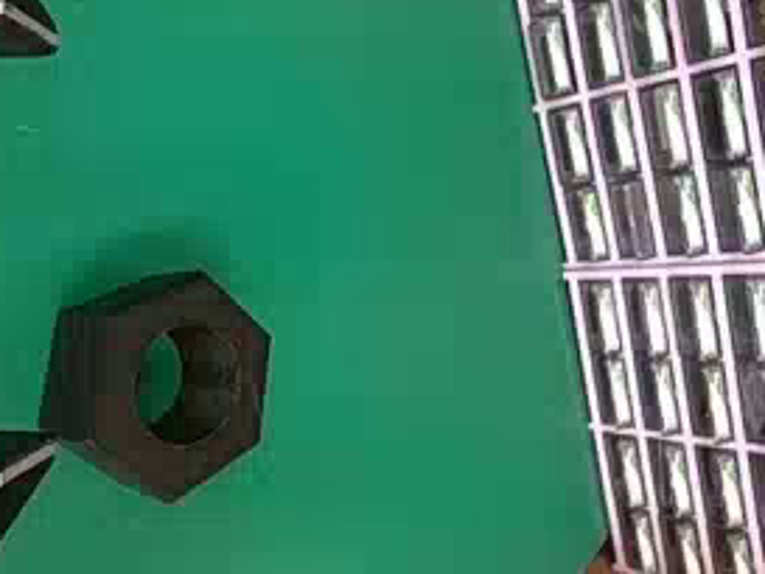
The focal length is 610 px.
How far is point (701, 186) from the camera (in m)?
0.506
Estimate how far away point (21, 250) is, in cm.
26.1
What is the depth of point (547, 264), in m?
0.589
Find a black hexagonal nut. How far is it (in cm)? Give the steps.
Location: (163, 455)
Edges: (48, 374), (266, 394)
Size in pixels = sqrt((266 - 48)^2 + (394 - 374)^2) = 219 px
True size: about 9.5 cm
Distance from the camera = focal length * true size / size in pixels = 610 * 9.5 / 219 = 26.5 cm
